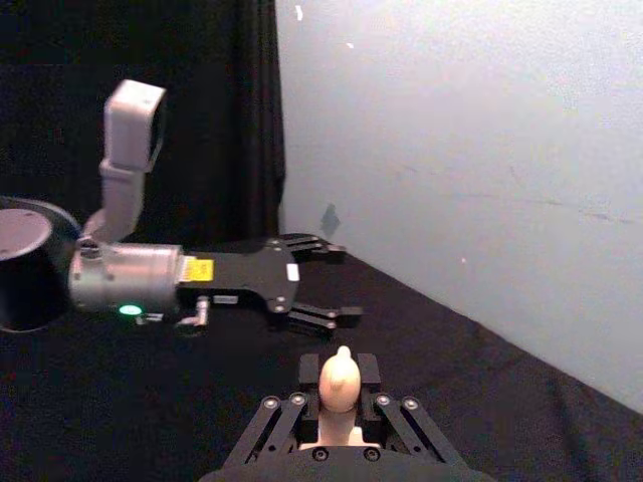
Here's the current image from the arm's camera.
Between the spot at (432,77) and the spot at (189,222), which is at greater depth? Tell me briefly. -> Looks like the spot at (189,222).
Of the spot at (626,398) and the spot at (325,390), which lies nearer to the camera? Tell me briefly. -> Going with the spot at (325,390).
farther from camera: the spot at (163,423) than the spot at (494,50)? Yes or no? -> No.
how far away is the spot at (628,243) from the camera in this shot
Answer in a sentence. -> It's 368 millimetres away.
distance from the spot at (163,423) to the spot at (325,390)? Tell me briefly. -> Estimated: 269 millimetres.
